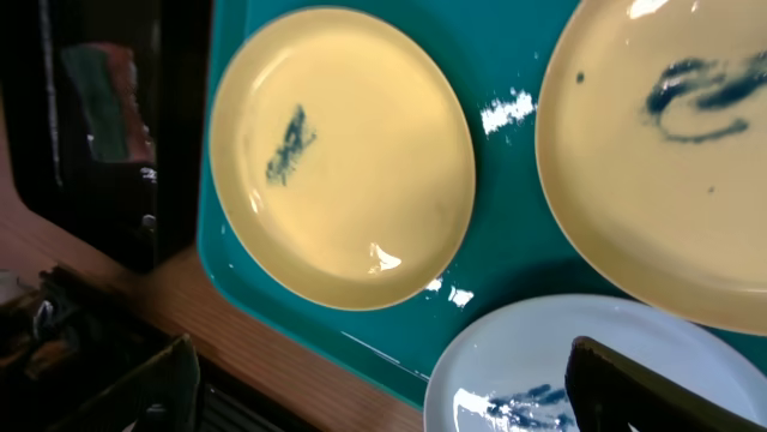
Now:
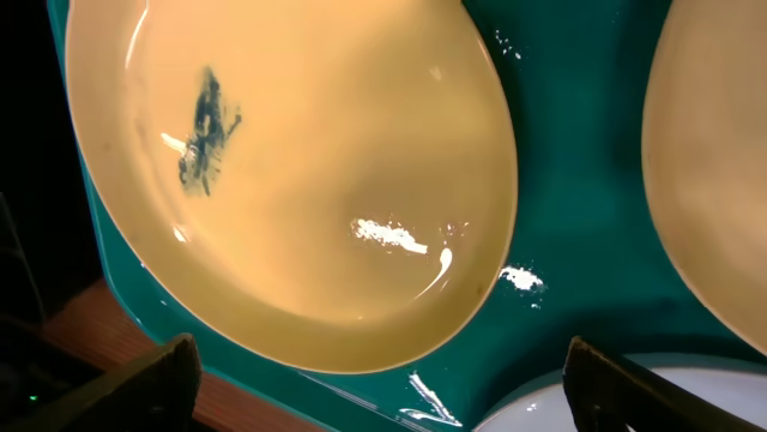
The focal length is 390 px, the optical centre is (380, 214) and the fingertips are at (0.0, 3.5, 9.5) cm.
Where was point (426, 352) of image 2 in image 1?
[414, 292]
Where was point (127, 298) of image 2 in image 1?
[208, 259]
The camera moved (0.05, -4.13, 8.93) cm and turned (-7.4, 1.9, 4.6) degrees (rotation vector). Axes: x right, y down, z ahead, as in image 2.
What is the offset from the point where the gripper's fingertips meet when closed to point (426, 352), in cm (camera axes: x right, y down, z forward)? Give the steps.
In image 1: (414, 292)
Lens distortion: small
Corrected for the turn = (414, 292) rotated by (7.4, -1.9, -4.6) degrees = (405, 238)
Shift in y = 238 - 352 = -114 px
Pixels from centre = 238 - 214 = 24 px
Depth = (focal length * move down - pixels from centre * move ahead) / shift = (390 * (-4.13) - 24 * 8.93) / (-114) = (-1610.7 - 214.32) / (-114) = -1825.02 / (-114) = 16.0 cm
Right of the camera = (x - centre x) * depth / focal length = (426 - 380) * 16.0 / 390 = 1.9 cm
Down from the camera = (y - centre y) * depth / focal length = (352 - 214) * 16.0 / 390 = 5.7 cm
Offset = (right, down, depth) - fingertips = (1.9, 5.7, 16.0) - (0.0, 3.5, 9.5) = (1.9, 2.2, 6.5) cm
Between the fingers? no
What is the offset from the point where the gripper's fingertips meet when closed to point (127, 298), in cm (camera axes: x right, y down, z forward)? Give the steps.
In image 1: (208, 259)
Lens distortion: small
Corrected for the turn = (208, 259) rotated by (7.4, -1.9, -4.6) degrees = (196, 223)
Shift in y = 223 - 298 = -75 px
Pixels from centre = 223 - 214 = 9 px
Depth = (focal length * move down - pixels from centre * move ahead) / shift = (390 * (-4.13) - 9 * 8.93) / (-75) = (-1610.7 - 80.37) / (-75) = -1691.07 / (-75) = 22.5 cm
Right of the camera = (x - centre x) * depth / focal length = (127 - 380) * 22.5 / 390 = -14.6 cm
Down from the camera = (y - centre y) * depth / focal length = (298 - 214) * 22.5 / 390 = 4.8 cm
Offset = (right, down, depth) - fingertips = (-14.6, 4.8, 22.5) - (0.0, 3.5, 9.5) = (-14.6, 1.3, 13.0) cm
Between the fingers? no
